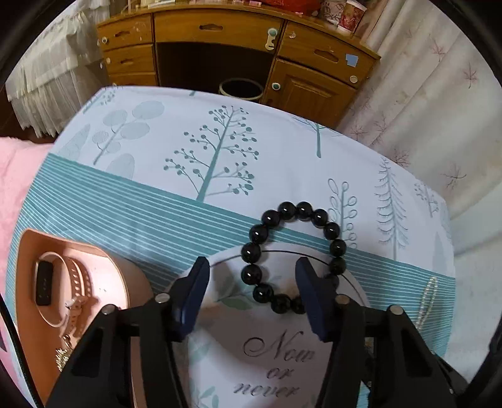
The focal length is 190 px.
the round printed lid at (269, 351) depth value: 11.4 cm
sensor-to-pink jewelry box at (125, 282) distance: 8.0 cm
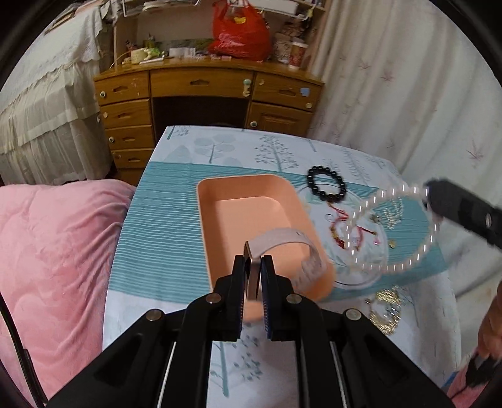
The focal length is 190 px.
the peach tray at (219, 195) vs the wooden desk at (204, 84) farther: the wooden desk
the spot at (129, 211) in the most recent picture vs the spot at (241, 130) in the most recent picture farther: the spot at (241, 130) in the most recent picture
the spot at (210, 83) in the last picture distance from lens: 72.5 cm
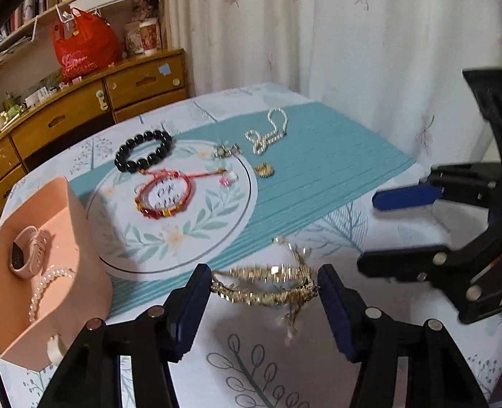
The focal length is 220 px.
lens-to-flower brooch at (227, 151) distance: 26.7 cm
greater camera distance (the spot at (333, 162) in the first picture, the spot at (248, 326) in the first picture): the spot at (333, 162) in the first picture
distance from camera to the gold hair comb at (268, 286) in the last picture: 14.0 cm
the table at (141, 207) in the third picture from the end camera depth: 13.8 cm
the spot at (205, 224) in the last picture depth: 19.6 cm
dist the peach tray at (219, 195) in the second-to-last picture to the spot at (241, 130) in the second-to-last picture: 22.0 cm
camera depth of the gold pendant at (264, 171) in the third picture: 24.2 cm
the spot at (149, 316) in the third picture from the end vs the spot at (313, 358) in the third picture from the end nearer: the spot at (149, 316) in the third picture from the end
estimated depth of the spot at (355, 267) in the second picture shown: 24.8 cm
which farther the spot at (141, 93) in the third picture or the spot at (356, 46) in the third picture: the spot at (141, 93) in the third picture
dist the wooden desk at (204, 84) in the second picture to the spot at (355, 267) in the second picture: 90.0 cm
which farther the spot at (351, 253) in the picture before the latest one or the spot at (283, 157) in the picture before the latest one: the spot at (283, 157) in the picture before the latest one
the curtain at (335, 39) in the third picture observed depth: 29.2 cm
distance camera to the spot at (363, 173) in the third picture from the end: 19.5 cm
